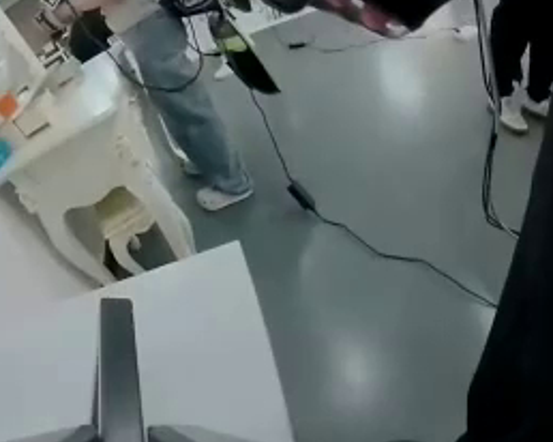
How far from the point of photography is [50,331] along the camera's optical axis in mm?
269

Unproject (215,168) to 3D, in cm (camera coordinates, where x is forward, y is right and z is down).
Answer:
(143.4, -25.4, -23.3)

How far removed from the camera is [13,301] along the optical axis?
24.35 inches

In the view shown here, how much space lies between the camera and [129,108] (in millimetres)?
876

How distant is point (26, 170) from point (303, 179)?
1180 millimetres

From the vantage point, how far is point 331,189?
1.518 meters

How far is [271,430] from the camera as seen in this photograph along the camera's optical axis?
0.191 metres

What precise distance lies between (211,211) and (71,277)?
0.734 metres

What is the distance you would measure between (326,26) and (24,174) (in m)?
3.200

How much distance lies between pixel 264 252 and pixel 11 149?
97.3 cm

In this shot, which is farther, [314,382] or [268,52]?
[268,52]

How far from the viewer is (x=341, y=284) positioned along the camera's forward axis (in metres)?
1.159

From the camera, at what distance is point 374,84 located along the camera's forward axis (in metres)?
2.131

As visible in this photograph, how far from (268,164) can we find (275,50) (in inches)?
67.59

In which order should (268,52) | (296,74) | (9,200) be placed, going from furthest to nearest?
1. (268,52)
2. (296,74)
3. (9,200)

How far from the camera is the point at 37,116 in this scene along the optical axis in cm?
76.0

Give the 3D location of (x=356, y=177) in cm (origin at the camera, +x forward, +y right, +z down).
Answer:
(154.7, 35.3, -19.2)

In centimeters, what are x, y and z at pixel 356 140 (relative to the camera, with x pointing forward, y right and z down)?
(174.1, 40.5, -39.3)

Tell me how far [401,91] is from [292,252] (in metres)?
1.318

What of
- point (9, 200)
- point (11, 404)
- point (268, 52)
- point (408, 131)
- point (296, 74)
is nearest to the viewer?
point (11, 404)

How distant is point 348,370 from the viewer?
3.061 ft

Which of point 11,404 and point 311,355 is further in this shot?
point 311,355

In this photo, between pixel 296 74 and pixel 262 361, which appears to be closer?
pixel 262 361
